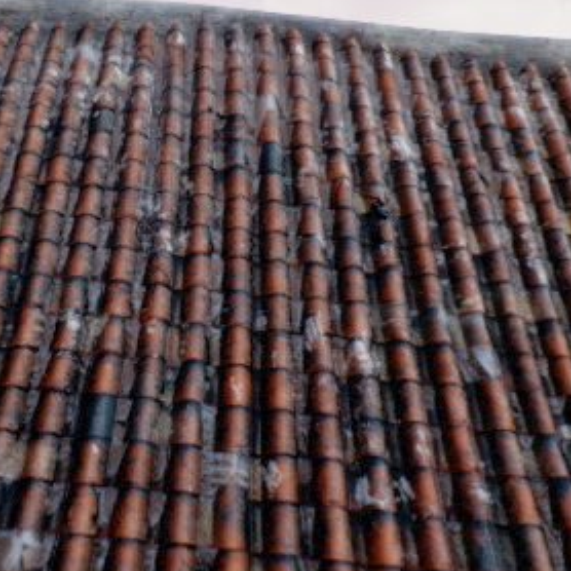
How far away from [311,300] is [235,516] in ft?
3.71

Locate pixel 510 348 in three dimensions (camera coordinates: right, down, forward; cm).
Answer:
(107, 28, 362)

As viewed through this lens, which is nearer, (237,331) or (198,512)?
(198,512)

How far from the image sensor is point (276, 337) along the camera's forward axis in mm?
3314

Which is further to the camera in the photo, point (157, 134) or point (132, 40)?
point (132, 40)

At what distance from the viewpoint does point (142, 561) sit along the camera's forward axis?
270 cm

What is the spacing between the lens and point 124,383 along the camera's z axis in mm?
3057

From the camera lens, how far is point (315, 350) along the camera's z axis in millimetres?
3337

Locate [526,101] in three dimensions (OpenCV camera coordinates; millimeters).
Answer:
(1567, -1257, 4691)

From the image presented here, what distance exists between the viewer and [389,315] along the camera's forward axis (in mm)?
3545

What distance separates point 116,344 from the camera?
10.2 ft

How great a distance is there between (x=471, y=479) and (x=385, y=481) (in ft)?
1.25

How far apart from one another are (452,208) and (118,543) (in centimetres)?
254

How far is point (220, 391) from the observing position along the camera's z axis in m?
3.14

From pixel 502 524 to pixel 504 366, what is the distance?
0.76 meters

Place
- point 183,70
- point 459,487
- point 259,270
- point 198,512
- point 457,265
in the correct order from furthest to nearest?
point 183,70
point 457,265
point 259,270
point 459,487
point 198,512

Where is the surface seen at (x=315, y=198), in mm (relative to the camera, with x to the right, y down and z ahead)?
(147, -509, 3807)

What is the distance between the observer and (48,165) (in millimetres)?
3561

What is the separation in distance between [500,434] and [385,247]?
1.05 meters

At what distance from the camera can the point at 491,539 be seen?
10.0 feet

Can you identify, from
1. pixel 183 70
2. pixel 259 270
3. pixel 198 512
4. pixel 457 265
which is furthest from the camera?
pixel 183 70

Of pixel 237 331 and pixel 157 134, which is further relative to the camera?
pixel 157 134

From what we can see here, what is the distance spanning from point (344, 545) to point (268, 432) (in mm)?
528
